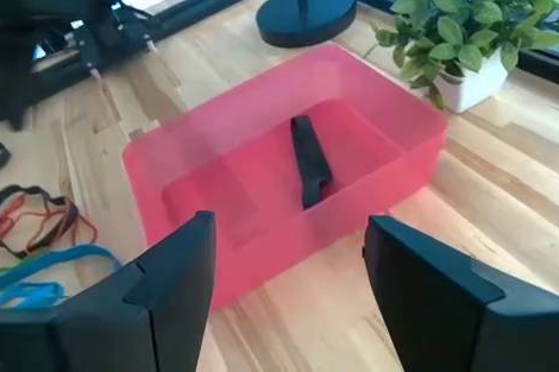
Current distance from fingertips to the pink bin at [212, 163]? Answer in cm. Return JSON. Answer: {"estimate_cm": 33.6}
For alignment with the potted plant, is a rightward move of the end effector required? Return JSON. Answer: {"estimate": true}
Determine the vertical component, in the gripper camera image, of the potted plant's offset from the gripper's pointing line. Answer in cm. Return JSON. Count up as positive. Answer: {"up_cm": 5.6}
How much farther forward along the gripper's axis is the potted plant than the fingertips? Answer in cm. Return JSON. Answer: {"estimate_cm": 21.5}
